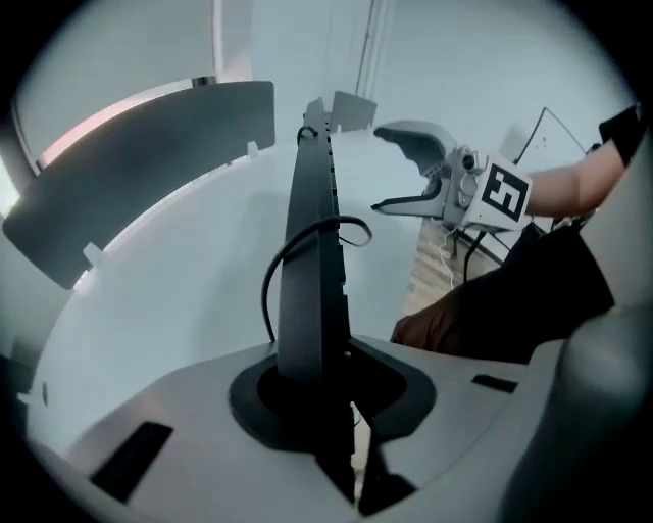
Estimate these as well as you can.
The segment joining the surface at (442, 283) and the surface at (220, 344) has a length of 64 in.
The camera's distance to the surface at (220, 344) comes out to 6 in.
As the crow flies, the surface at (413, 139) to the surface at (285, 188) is 11 in.
